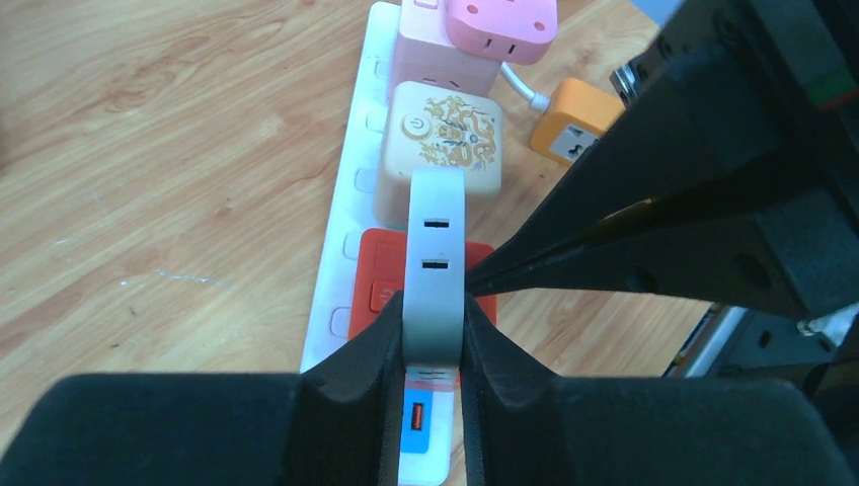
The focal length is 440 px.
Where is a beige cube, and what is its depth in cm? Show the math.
Pixel: (446, 124)
Endpoints: (382, 151), (500, 169)
Size in pixels = sqrt((500 - 382)^2 + (169 - 151)^2) = 119 px
Actual size: about 5.6 cm
Distance = focal length * actual size / size in pixels = 440 * 5.6 / 119 = 20.7 cm
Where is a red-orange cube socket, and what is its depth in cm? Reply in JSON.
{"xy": [380, 277], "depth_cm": 17.7}
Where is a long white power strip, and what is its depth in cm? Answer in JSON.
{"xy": [424, 456], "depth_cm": 20.9}
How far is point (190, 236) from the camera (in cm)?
25.0
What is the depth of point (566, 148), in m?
0.311
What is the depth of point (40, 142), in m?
0.251
